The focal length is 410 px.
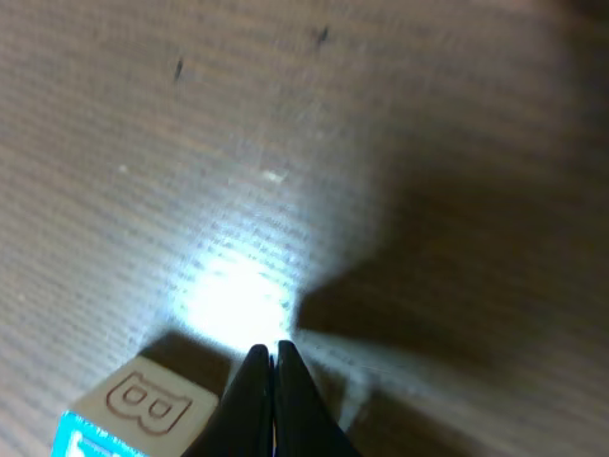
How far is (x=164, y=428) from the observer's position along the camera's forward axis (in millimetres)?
98

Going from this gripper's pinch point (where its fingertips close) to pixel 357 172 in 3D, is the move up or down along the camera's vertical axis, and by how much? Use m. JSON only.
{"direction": "up", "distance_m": 0.048}

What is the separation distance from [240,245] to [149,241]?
28 mm

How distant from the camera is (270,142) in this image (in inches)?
4.11

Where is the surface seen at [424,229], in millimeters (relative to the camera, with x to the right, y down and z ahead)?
(28, 0, 101)

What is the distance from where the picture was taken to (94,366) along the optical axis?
124 mm

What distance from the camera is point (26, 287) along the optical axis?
12.5 cm

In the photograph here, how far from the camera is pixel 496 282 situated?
0.10 metres

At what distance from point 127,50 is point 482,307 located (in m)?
0.11

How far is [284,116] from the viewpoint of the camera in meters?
0.10

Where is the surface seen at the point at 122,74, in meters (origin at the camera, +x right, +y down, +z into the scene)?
(-0.051, -0.043, 0.109)

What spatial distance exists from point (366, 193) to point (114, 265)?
7.6cm

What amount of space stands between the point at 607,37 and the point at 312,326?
90mm

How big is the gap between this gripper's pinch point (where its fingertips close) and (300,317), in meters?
0.02

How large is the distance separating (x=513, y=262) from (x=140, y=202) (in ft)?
0.32

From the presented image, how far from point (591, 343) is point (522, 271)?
0.02 m

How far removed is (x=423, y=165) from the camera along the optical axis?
0.10 m

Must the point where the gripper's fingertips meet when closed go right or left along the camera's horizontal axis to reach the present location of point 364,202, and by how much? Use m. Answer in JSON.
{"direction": "right", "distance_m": 0.024}

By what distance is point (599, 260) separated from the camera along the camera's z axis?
0.312 feet

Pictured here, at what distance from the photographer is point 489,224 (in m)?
0.10

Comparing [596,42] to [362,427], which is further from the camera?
[362,427]

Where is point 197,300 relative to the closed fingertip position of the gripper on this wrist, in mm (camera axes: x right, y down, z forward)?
(-21, -14, 20)

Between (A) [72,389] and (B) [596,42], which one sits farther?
(A) [72,389]

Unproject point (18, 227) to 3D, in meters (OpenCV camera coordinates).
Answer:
(-0.091, 0.000, 0.123)

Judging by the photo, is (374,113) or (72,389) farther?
(72,389)
